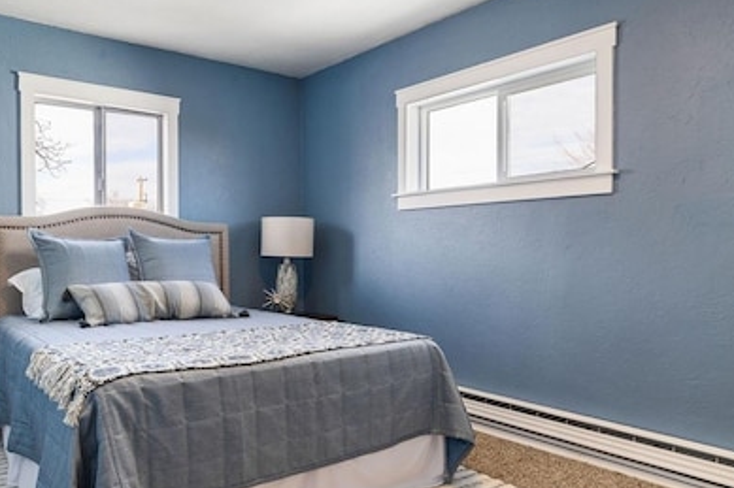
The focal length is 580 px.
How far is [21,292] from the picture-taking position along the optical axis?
325 centimetres

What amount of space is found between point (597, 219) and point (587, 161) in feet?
1.23

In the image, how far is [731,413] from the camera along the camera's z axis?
270 cm

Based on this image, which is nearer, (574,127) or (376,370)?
(376,370)

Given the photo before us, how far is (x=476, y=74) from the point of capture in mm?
3706

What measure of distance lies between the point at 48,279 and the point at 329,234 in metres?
2.26

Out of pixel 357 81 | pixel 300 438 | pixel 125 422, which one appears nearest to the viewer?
pixel 125 422

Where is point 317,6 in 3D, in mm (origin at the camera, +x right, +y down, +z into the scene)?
(-319, -1461, 3602)

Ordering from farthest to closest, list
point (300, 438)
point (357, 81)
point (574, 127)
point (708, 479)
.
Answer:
point (357, 81) → point (574, 127) → point (708, 479) → point (300, 438)

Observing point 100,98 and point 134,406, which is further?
point 100,98

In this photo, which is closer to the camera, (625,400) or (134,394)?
(134,394)

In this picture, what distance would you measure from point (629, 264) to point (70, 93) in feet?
11.4

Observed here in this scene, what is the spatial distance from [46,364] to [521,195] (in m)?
2.61

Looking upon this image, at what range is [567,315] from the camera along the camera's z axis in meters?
3.25

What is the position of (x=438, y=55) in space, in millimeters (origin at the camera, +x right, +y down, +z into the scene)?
(441, -1229, 3937)

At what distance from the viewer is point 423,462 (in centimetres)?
257

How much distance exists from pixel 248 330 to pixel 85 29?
96.1 inches

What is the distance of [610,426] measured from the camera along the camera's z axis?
3028 millimetres

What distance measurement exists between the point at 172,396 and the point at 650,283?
2276 millimetres

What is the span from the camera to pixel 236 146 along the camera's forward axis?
4.57 meters

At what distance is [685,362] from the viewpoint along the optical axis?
2.83 meters

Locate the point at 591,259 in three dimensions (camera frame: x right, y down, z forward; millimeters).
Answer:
(1114, 80, 3168)

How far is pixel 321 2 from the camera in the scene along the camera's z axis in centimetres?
355
